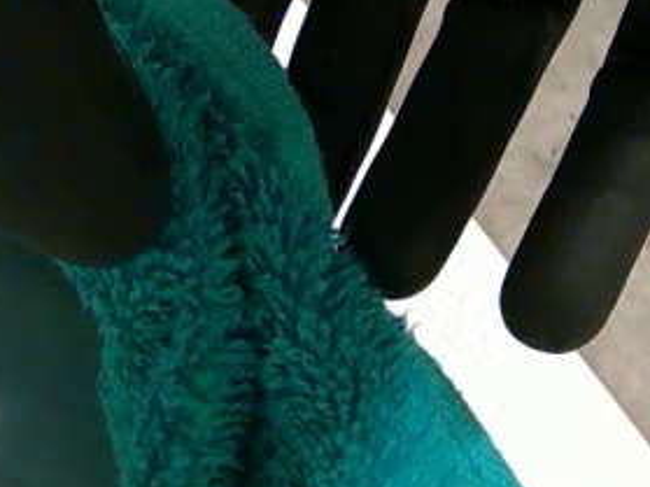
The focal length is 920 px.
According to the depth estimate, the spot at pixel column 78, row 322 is 30.8 cm from the camera.
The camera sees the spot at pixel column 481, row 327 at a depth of 56.3 cm.
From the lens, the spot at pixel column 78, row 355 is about 29.8 cm away.
